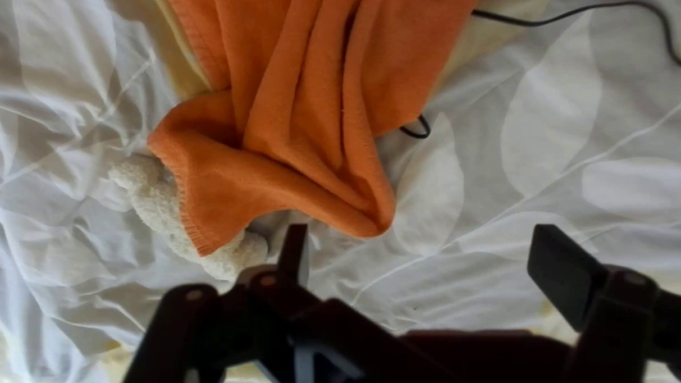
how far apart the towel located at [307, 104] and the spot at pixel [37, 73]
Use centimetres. 24.4 cm
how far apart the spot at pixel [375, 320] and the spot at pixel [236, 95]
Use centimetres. 40.7 cm
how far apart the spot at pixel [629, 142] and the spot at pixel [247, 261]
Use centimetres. 43.8 cm
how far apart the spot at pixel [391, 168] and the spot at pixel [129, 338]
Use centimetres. 42.9 cm
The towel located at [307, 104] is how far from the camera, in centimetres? 37.3 cm
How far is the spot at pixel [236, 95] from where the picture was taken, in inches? 14.6 in
